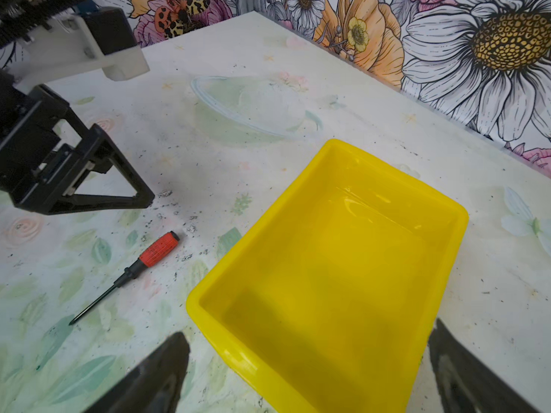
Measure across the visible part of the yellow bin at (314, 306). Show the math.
Actual size ≈ 24.7 cm
Edge pixels: (259, 393), (440, 193)
Size in pixels = √((440 − 259)² + (393 − 193)²) = 270 px
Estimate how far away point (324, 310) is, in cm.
27.2
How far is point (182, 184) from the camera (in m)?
0.352
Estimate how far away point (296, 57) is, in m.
0.562
